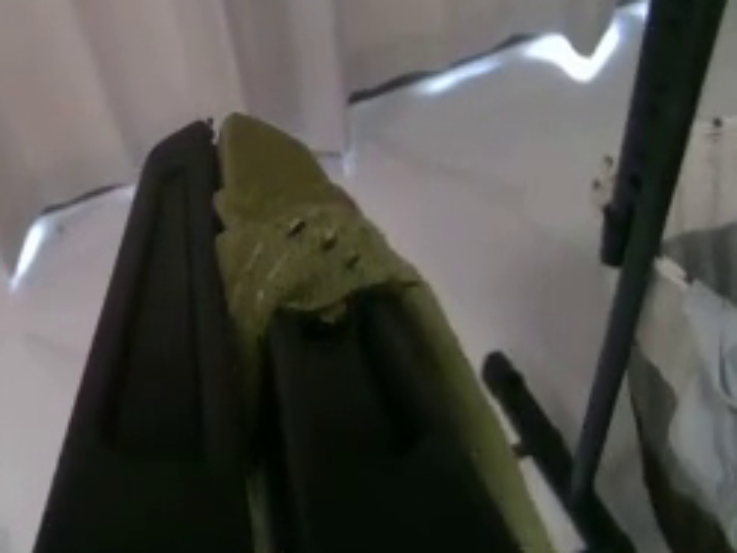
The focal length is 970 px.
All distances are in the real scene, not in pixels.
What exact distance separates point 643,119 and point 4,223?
3.255 ft

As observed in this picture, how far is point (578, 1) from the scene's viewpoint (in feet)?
5.33

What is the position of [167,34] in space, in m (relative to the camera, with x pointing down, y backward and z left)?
(-0.356, -1.363, 0.289)

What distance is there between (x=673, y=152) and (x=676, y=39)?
0.11m

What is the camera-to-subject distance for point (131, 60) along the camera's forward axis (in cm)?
137.1

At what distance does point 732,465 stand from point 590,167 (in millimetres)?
803

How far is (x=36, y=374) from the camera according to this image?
134.4cm

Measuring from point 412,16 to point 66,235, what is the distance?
0.66m

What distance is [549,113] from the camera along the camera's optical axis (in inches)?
63.64

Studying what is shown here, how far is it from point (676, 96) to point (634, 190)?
0.11 meters

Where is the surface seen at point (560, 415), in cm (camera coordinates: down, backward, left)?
(16.8, -129.5, -22.7)

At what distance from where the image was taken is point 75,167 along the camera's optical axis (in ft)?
4.84

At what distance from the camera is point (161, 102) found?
4.773ft

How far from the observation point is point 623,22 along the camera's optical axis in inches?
67.86

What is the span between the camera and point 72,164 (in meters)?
1.47

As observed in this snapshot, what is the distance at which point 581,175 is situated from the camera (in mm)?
1535

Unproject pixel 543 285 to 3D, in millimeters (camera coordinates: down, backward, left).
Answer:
(8, -1419, -230)

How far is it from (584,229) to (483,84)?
0.33 meters
